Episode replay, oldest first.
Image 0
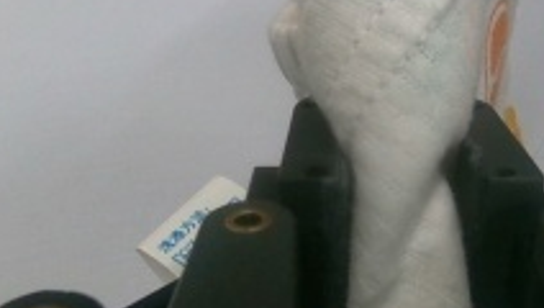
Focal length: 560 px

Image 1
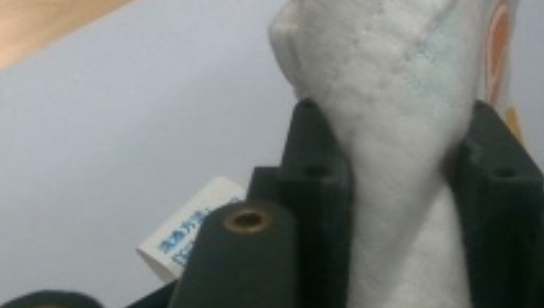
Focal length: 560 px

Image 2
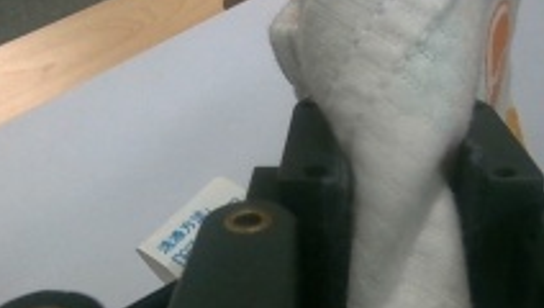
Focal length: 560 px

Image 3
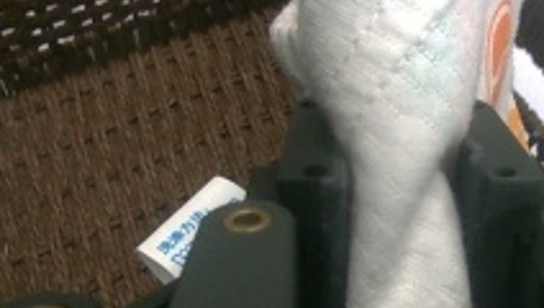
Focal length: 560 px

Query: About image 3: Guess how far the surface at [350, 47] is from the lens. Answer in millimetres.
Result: 91 mm
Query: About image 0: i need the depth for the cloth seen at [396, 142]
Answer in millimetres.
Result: 88 mm
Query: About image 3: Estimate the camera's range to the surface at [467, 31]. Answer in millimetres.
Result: 91 mm
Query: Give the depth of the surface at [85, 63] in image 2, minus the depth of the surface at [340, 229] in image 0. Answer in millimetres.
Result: 381 mm
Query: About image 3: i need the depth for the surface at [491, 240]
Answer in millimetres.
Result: 83 mm
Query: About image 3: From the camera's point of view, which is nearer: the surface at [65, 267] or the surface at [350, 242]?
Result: the surface at [350, 242]
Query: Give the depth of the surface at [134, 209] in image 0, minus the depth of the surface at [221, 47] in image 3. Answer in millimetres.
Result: -81 mm
